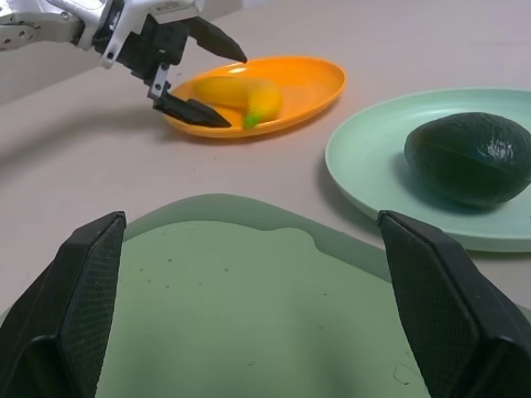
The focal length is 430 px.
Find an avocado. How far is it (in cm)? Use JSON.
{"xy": [475, 159], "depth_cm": 23.9}
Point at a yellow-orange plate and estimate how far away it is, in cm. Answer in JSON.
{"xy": [311, 83], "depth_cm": 47.8}
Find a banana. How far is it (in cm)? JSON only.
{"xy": [257, 97], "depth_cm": 41.2}
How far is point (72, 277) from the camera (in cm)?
9.2
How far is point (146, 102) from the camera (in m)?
0.541
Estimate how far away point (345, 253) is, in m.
0.252
